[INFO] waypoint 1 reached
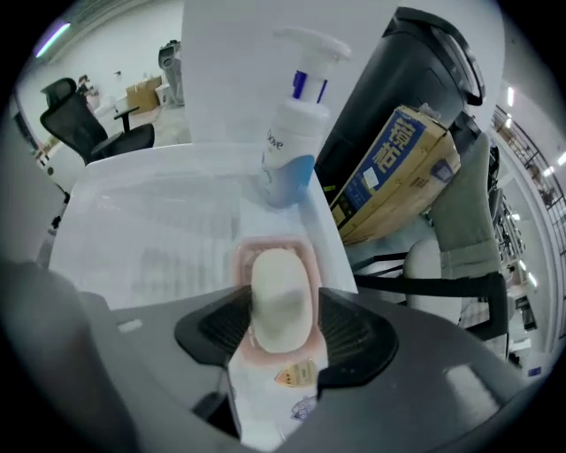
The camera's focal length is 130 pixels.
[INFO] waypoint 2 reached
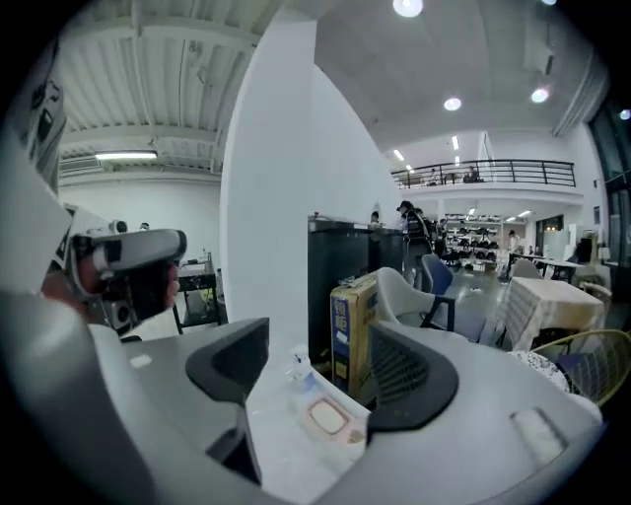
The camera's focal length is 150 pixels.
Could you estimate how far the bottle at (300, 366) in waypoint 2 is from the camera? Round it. 35 cm
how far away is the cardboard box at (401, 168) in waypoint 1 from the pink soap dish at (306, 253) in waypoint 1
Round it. 36 cm
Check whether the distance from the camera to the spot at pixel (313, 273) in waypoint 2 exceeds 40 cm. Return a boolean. true
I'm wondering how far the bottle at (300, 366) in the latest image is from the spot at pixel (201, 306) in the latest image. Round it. 191 cm
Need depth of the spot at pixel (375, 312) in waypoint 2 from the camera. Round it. 78 cm
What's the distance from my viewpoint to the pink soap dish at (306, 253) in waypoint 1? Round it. 15 cm
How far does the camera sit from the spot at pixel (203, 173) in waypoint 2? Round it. 255 cm
